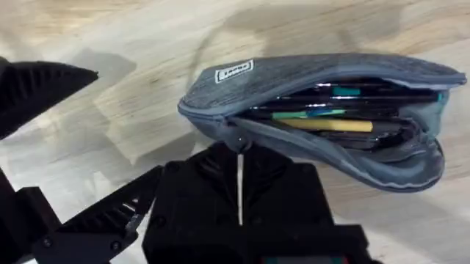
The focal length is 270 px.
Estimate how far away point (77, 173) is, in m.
0.337
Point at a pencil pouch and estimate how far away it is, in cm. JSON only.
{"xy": [233, 86], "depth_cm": 22.3}
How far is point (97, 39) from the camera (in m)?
0.298
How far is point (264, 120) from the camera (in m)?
0.241
